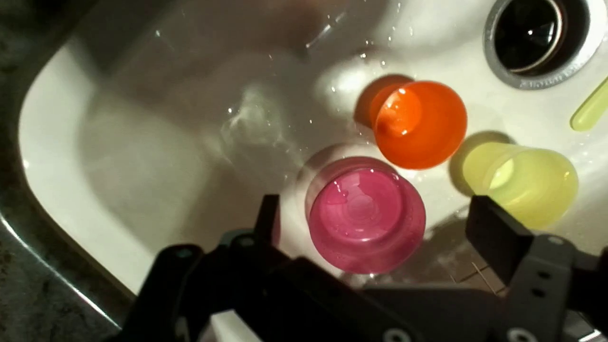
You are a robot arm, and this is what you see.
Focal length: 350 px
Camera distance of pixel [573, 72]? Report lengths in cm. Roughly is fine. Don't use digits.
thirty-five centimetres
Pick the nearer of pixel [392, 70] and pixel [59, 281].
pixel [59, 281]
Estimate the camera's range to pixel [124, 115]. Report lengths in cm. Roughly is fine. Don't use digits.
twenty-four centimetres
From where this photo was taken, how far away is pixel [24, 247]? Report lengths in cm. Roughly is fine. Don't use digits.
nineteen centimetres
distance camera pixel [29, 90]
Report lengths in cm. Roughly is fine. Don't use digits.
eighteen centimetres
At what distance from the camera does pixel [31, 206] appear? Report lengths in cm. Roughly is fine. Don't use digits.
twenty centimetres
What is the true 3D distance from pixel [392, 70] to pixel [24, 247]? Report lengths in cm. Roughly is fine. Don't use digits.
thirty-two centimetres
